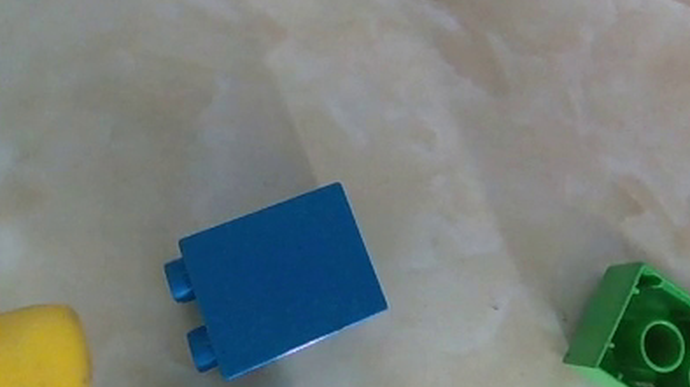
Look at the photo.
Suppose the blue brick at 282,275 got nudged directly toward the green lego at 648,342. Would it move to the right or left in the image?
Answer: right
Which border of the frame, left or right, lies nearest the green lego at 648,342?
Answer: right
